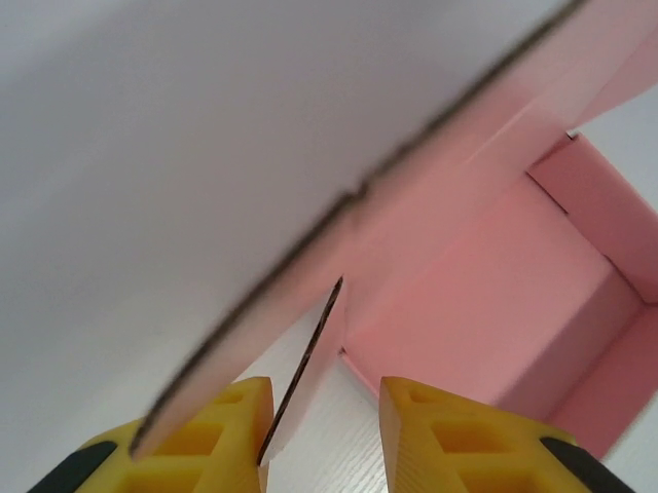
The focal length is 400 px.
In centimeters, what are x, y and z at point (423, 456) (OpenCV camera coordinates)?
(1.5, 3.1, 6.0)

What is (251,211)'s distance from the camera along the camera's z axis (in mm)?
197

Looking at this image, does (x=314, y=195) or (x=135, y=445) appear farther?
(x=314, y=195)

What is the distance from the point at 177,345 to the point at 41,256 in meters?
0.07

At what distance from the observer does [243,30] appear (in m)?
0.21

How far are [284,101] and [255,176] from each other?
0.139ft

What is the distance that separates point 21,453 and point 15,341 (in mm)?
47

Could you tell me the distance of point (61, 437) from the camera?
0.17m

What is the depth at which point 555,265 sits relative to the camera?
218 mm

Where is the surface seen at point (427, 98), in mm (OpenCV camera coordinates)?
(56, -81, 220)

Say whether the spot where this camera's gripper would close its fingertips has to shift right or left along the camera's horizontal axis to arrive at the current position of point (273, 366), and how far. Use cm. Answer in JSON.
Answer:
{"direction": "left", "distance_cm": 2.6}

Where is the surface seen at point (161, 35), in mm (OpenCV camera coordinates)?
(-81, -105, 199)

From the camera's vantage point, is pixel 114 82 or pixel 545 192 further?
pixel 545 192

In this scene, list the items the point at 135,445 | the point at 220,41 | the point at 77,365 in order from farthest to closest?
the point at 220,41, the point at 77,365, the point at 135,445

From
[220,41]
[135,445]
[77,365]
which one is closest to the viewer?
[135,445]

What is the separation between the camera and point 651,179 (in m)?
0.24

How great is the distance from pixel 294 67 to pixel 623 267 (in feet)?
0.68

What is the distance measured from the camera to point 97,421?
0.574 ft

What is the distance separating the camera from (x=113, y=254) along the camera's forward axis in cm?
18.4

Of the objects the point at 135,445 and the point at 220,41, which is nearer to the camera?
the point at 135,445

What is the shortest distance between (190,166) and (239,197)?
1.08 inches

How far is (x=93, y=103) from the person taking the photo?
0.19 meters

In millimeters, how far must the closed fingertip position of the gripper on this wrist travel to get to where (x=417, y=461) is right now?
34

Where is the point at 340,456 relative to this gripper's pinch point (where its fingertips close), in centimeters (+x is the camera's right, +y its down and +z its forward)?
(0.6, 6.6, 9.8)

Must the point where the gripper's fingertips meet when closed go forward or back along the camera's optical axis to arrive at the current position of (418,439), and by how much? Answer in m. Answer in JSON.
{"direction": "back", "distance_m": 0.029}

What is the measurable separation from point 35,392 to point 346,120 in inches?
7.55

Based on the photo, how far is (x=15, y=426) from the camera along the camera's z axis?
0.17 metres
